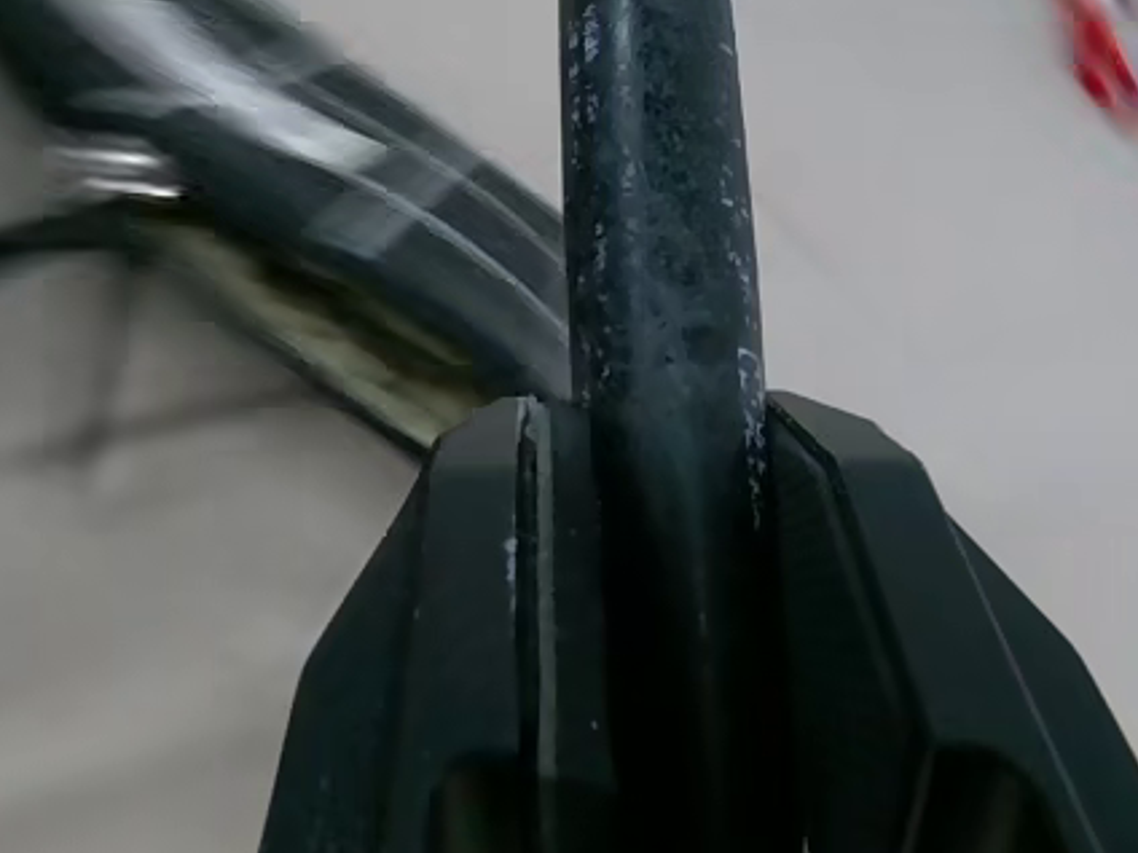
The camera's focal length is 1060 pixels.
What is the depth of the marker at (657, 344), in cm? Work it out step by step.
True size: about 1.6 cm
Opposite edges: (573, 351), (760, 337)
Apparent size = sqrt((760 - 573)^2 + (351 - 337)^2) = 188 px
Depth = focal length * true size / apparent size = 1060 * 1.6 / 188 = 9.0 cm
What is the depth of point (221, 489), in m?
0.198
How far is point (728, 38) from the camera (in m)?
0.105
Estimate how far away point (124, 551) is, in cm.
18.7
